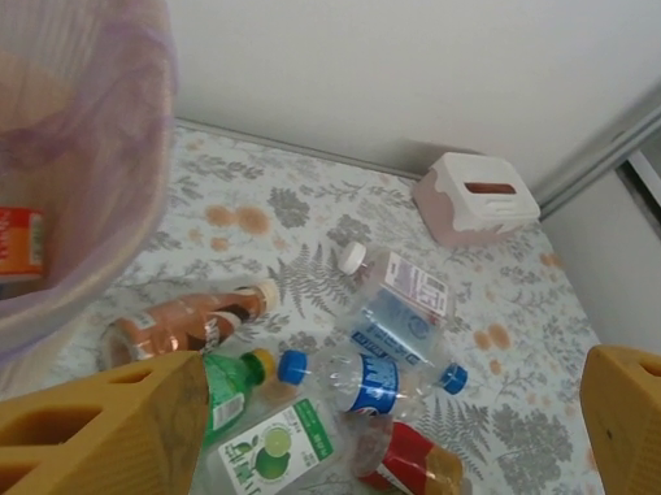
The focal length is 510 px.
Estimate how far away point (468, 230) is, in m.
0.752
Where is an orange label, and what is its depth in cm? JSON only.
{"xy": [7, 231], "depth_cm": 30.6}
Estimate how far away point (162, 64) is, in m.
0.236
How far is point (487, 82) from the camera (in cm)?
78.8
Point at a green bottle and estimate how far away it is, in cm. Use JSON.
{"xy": [231, 377], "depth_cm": 42.0}
